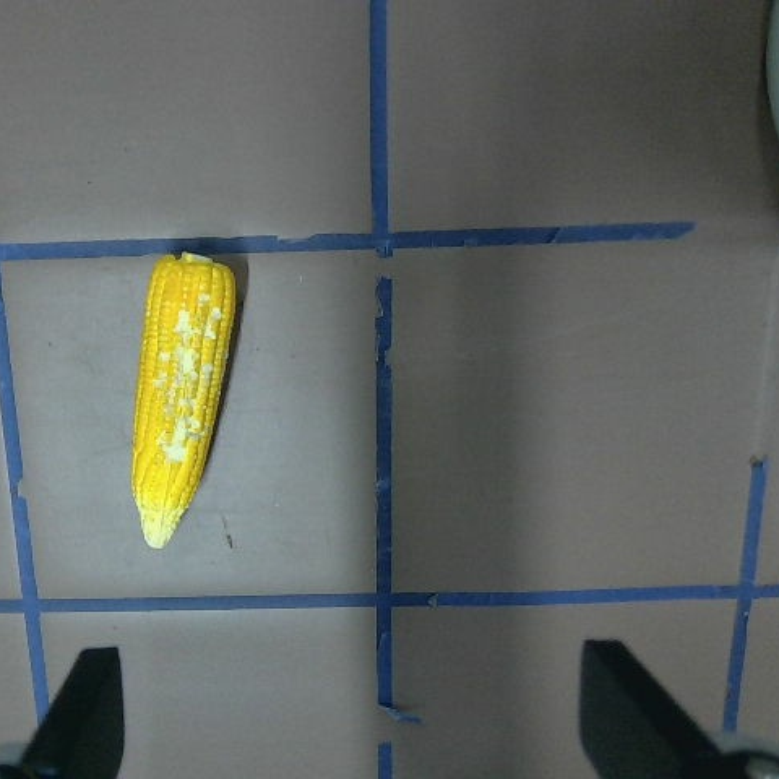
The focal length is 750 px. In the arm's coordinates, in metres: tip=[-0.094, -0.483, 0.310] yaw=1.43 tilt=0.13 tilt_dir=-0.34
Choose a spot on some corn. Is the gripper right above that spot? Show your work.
Corn: pixel (190, 304)
Going straight down, the gripper lands at: (319, 363)
Error right in the image ≈ -0.073 m
Error up in the image ≈ 0.043 m
Image right, in the arm's axes = (cos(yaw), sin(yaw)) = (cos(1.43), sin(1.43)) = (0.140, 0.990)
Image up, in the arm's axes = (-sin(yaw), cos(yaw)) = (-0.990, 0.140)
Move = error right × image right + error up × image up = -0.073 × (0.140, 0.990) + 0.043 × (-0.990, 0.140) = (-0.053, -0.066) m
New position = tip + move = (-0.094, -0.483) + (-0.053, -0.066) = (-0.147, -0.549) m
Length of the move = √((-0.053)² + (-0.066)²) = 0.085 m
Lined up (within 0.02 m)? 0.085 ≥ 0.02, so no
